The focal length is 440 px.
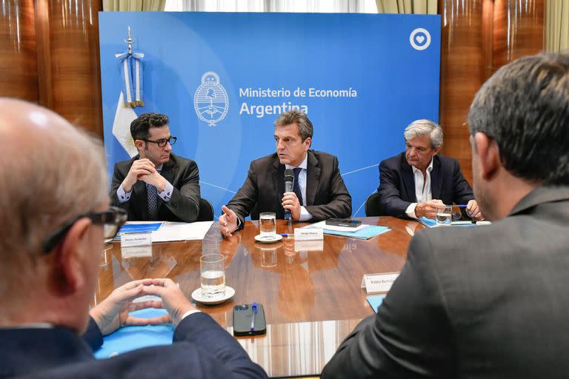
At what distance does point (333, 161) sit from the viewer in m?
3.57

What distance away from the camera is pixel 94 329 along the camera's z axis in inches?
50.1

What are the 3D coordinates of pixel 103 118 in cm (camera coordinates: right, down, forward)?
(-184, -73, 445)

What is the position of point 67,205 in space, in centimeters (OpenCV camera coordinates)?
(-30, 2, 61)

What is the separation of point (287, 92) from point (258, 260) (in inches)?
112

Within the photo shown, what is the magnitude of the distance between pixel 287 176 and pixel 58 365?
8.28ft

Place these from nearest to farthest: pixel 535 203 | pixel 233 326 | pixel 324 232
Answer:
pixel 535 203 → pixel 233 326 → pixel 324 232

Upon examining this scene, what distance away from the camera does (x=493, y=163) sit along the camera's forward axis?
1040mm

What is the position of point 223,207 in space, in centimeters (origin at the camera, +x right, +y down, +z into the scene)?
(-37, 11, 267)

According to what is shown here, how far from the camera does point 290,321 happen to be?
1424 mm

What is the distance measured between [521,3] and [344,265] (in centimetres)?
445

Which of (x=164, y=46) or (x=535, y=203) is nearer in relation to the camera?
(x=535, y=203)

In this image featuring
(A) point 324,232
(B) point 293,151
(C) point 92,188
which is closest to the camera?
(C) point 92,188

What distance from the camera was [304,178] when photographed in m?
3.50

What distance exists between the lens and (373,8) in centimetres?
545

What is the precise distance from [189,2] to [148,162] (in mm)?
3160

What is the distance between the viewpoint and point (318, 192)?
3.44m

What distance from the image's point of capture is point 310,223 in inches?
115

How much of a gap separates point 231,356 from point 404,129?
4.11 m

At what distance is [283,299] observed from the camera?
1.61 meters

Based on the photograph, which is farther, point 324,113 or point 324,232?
point 324,113

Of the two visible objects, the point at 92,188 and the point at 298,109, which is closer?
the point at 92,188

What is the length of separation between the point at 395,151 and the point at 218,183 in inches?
76.5
